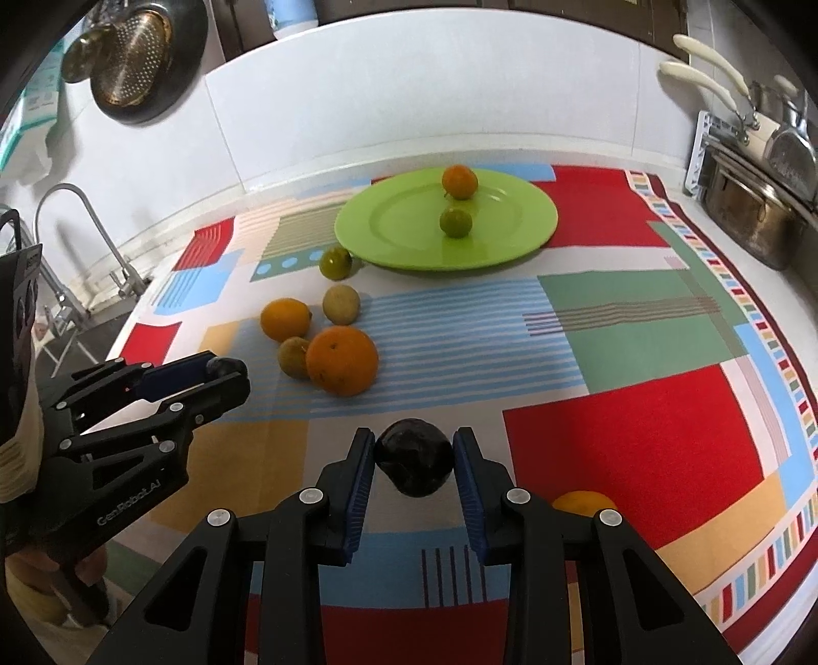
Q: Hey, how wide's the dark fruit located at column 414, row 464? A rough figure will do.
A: 3 cm
